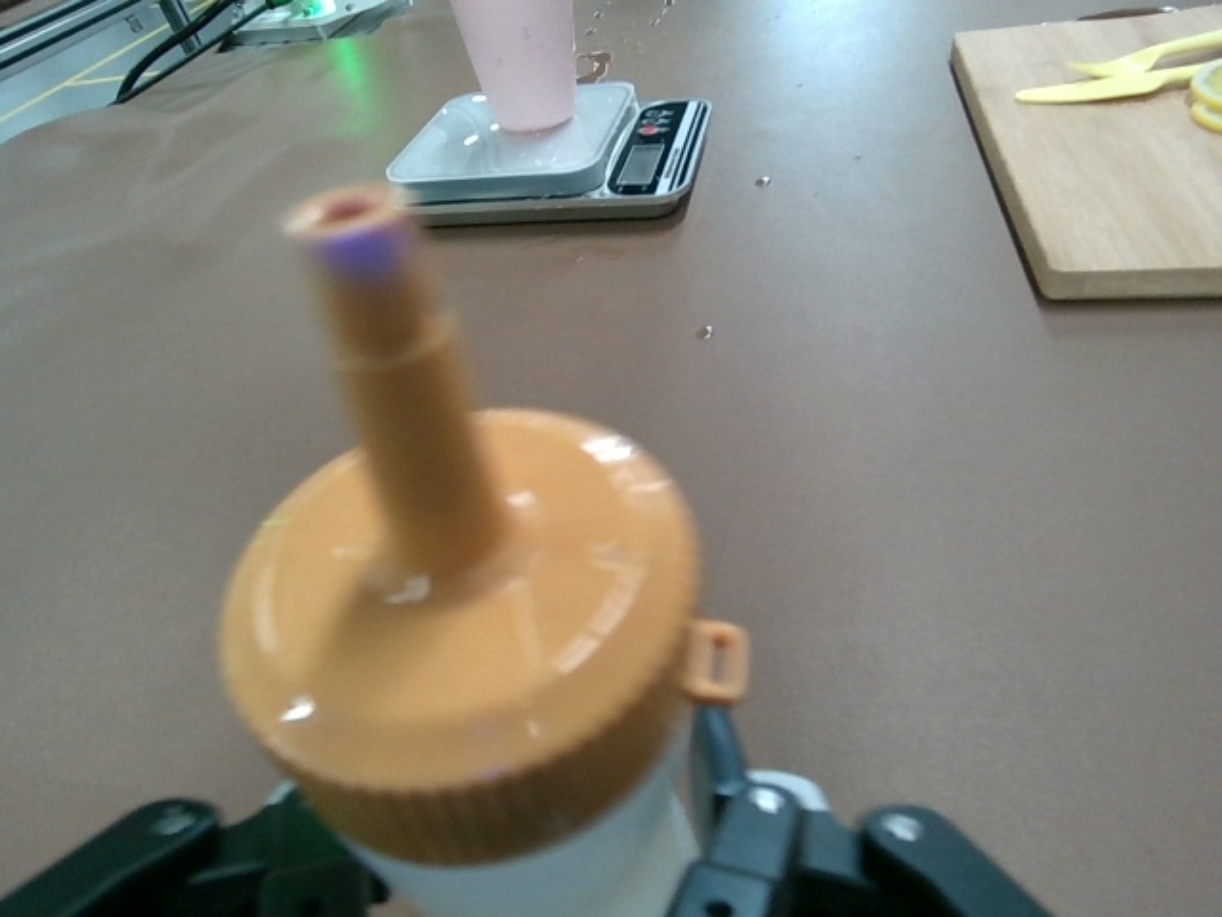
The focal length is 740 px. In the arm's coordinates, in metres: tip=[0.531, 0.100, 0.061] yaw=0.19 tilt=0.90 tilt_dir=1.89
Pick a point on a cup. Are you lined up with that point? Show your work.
Cup: pixel (520, 39)
Spot straight below the gripper: (567, 730)
Gap right in the picture ≈ -0.035 m
Gap up in the picture ≈ 0.414 m
Picture right, in the arm's axes = (cos(yaw), sin(yaw)) = (cos(0.19), sin(0.19)) = (0.982, 0.189)
Picture up, in the arm's axes = (-sin(yaw), cos(yaw)) = (-0.189, 0.982)
Move = gap right × picture right + gap up × picture up = -0.035 × (0.982, 0.189) + 0.414 × (-0.189, 0.982) = (-0.113, 0.400) m
New position = tip + move = (0.531, 0.100) + (-0.113, 0.400) = (0.418, 0.500) m
Distance to move = √((-0.113)² + 0.400²) = 0.416 m
Lined up (within 0.02 m)? 0.416 ≥ 0.02, so no
